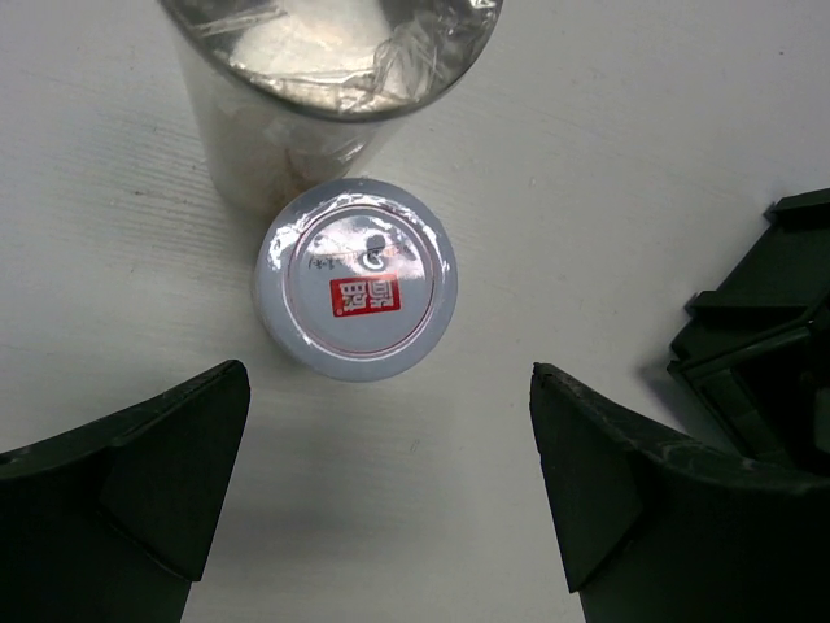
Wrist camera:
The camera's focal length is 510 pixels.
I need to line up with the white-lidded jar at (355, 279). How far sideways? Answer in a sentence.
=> With respect to the gripper tips, the lateral displacement of the white-lidded jar at (355, 279) is 0.009 meters to the left.
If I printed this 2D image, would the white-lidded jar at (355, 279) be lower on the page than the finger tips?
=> No.
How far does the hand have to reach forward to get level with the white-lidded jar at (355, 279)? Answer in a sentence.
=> To be level with the white-lidded jar at (355, 279), the gripper must still advance 0.021 meters.
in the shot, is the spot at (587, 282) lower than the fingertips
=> No.
